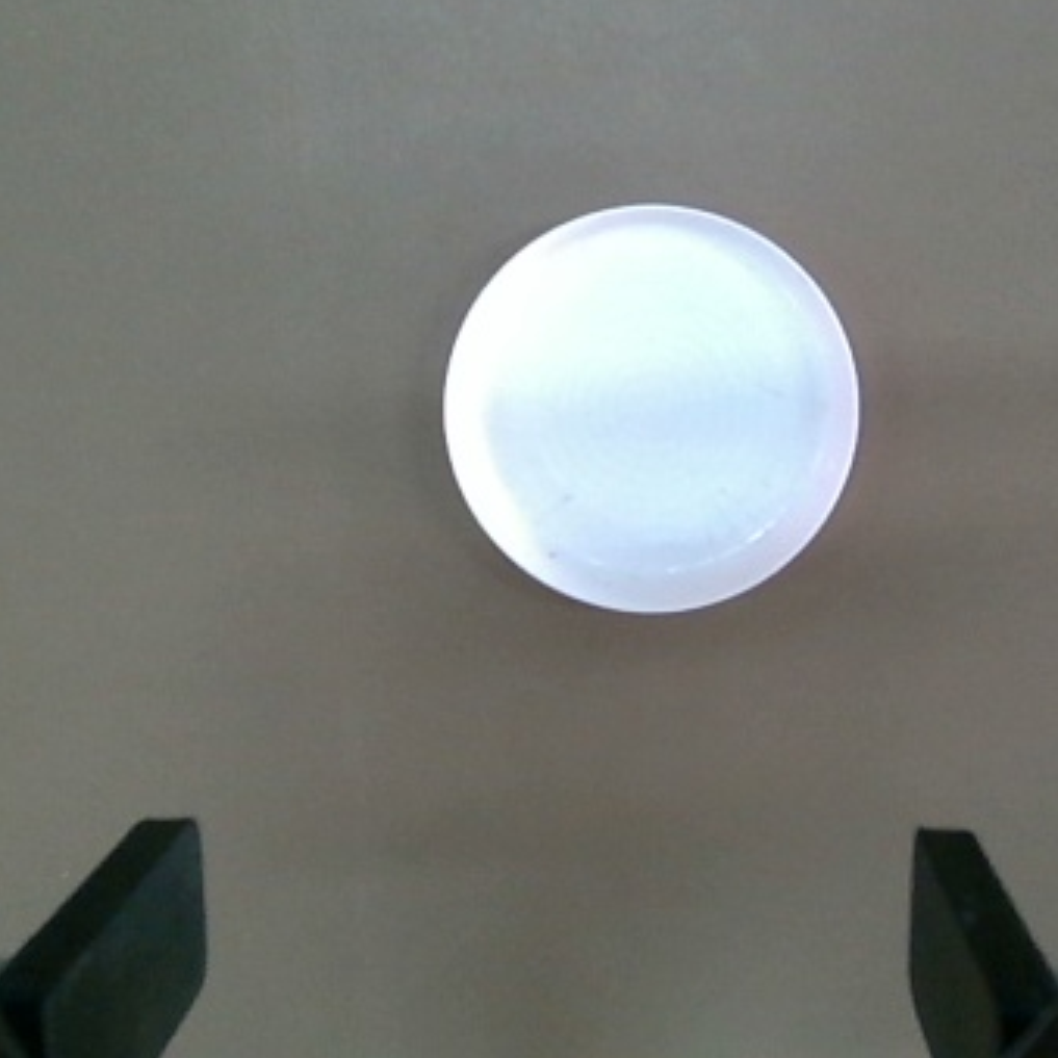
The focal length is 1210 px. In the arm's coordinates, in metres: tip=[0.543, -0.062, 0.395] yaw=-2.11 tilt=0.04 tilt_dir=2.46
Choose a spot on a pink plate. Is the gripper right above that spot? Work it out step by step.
Pink plate: at (650, 413)
Spot straight below the gripper: (620, 412)
Gap right in the picture ≈ 0.013 m
Gap up in the picture ≈ 0.000 m
Picture right, in the arm's axes = (cos(yaw), sin(yaw)) = (cos(-2.11), sin(-2.11)) = (-0.513, -0.858)
Picture up, in the arm's axes = (-sin(yaw), cos(yaw)) = (0.858, -0.513)
Move = gap right × picture right + gap up × picture up = 0.013 × (-0.513, -0.858) + 0.000 × (0.858, -0.513) = (-0.007, -0.011) m
Target = tip + move = (0.543, -0.062) + (-0.007, -0.011) = (0.536, -0.073) m
Distance to move = √((-0.007)² + (-0.011)²) = 0.013 m
Lined up (within 0.02 m)? 0.013 < 0.02, so yes
